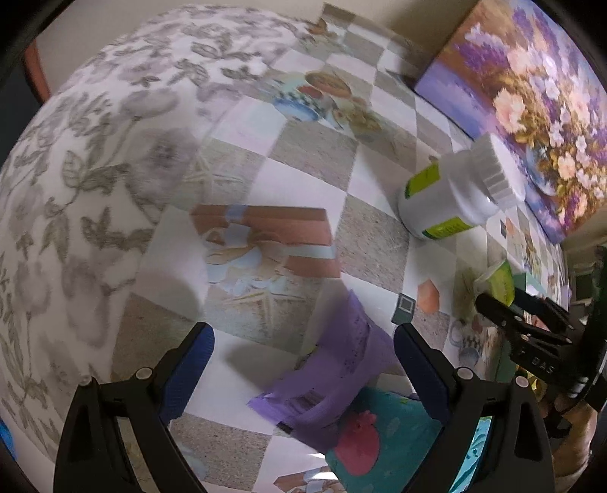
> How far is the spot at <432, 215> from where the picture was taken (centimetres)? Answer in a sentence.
The image puts the spot at <432, 215> at a depth of 15.0 centimetres.
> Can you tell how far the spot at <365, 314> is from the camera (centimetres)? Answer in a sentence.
The z-distance from the camera to the spot at <365, 314> is 14.6 centimetres.
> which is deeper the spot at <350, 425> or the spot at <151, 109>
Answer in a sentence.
Between the spot at <151, 109> and the spot at <350, 425>, the one that lies farther from the camera is the spot at <151, 109>.
